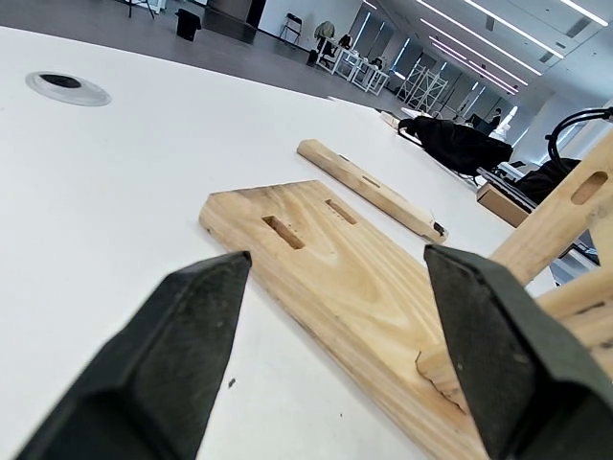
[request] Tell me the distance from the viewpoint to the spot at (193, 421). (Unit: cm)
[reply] It's 6.5 centimeters away.
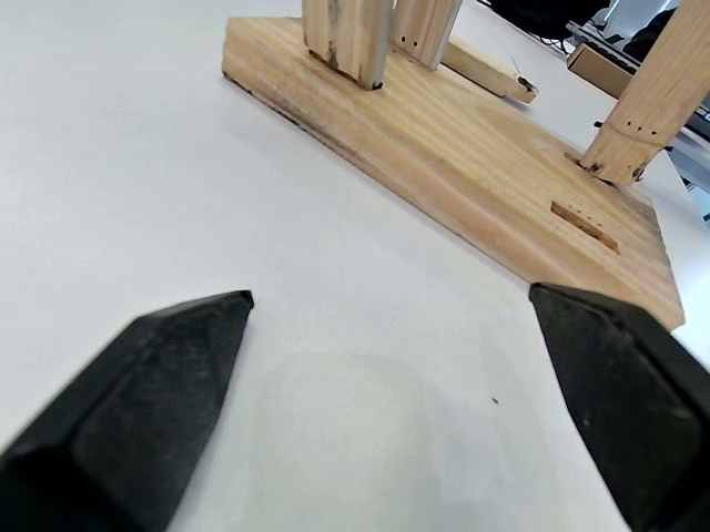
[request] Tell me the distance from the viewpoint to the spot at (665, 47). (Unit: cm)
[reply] It's 19.7 centimeters away.
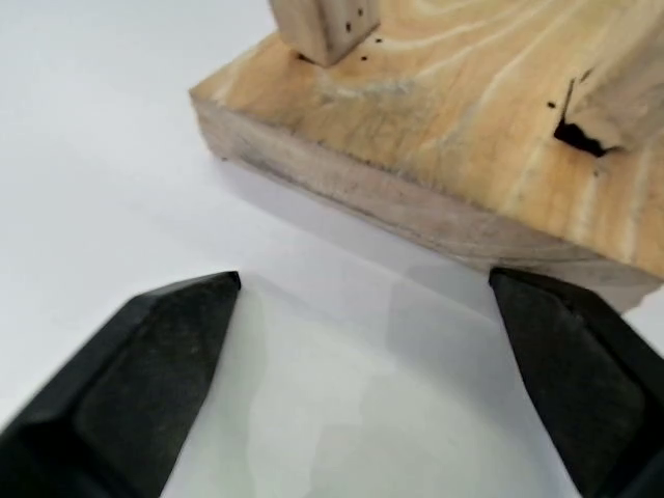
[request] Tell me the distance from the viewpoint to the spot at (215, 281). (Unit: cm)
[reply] It's 8.2 centimeters away.
